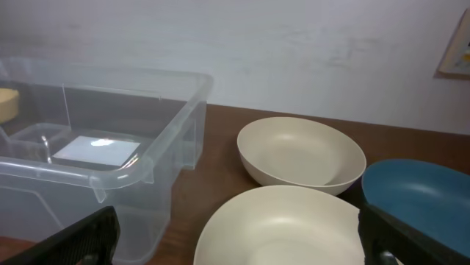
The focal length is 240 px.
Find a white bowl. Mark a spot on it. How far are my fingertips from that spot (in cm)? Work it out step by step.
Where the fingertips would meet: pixel (232, 219), depth ~ 9.5 cm
White bowl: pixel (297, 153), depth ~ 44.7 cm
Forward = object depth - fingertip depth = 44.7 - 9.5 = 35.2 cm
Right of the fingertips ~ 12.2 cm
Down from the fingertips ~ 0.6 cm
Total distance = sqrt(forward**2 + right**2 + down**2) = sqrt(35.2**2 + 12.2**2 + 0.6**2) = 37.3 cm
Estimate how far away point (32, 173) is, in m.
0.18
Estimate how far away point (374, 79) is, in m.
0.54
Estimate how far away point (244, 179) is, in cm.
37.6
